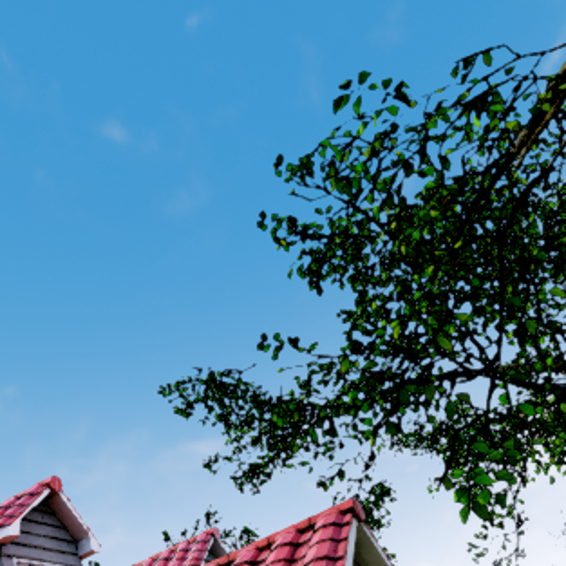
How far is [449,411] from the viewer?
4.20 metres

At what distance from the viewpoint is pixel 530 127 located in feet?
20.3

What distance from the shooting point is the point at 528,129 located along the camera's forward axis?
20.4 feet

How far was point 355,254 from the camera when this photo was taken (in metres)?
8.93

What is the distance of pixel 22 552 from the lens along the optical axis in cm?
972

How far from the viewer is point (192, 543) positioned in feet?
50.1

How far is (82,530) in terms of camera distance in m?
11.0
